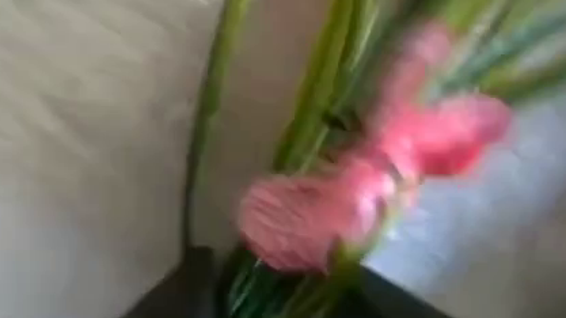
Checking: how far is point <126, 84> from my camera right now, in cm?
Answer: Estimated at 9.3 cm.
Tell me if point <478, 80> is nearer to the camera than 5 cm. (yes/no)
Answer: no
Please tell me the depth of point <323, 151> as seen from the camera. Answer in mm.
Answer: 89 mm.
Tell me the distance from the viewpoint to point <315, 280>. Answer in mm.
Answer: 88 mm from the camera.
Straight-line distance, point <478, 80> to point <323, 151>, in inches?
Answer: Approximately 1.3 in.
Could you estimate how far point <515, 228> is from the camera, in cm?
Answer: Estimated at 11.0 cm.
